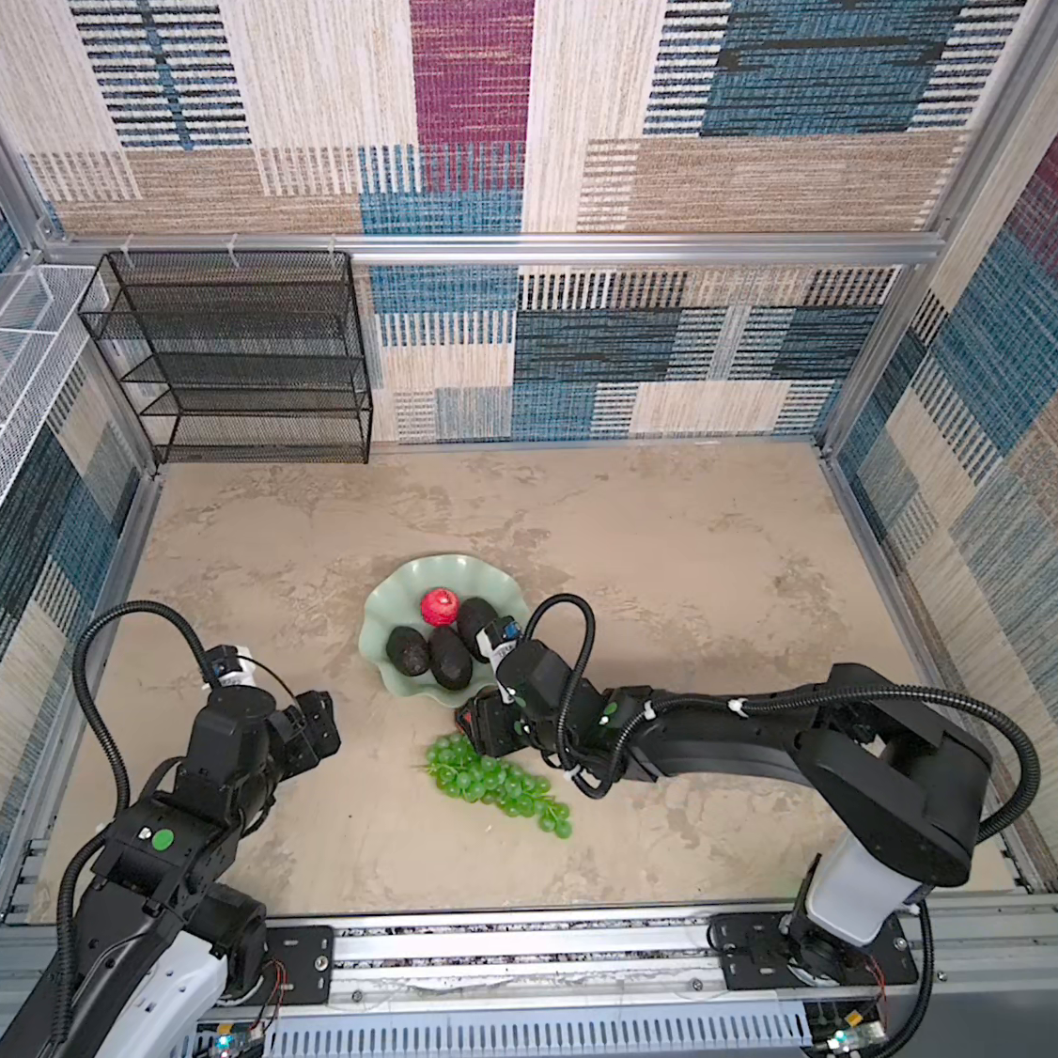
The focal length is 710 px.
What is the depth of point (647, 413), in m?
1.234
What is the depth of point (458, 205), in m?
0.941
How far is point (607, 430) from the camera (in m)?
1.268
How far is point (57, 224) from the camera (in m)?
0.942
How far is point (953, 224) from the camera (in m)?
0.937
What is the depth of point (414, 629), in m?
0.956
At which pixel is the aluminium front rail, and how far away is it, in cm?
(623, 985), 73.9 cm
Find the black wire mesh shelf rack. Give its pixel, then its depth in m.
(223, 356), 1.127 m
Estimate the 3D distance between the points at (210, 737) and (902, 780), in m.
0.500
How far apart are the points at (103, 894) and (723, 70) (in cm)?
100.5
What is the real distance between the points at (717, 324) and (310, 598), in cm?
74.7
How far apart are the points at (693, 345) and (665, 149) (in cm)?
32.6
